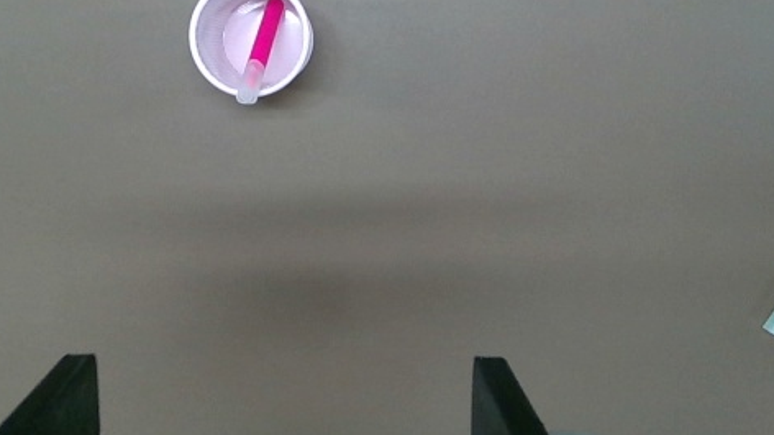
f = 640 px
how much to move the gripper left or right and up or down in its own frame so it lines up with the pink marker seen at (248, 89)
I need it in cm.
left 4.8 centimeters, up 6.5 centimeters
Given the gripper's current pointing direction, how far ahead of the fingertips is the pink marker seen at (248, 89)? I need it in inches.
12.0 inches
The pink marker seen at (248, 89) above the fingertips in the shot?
yes
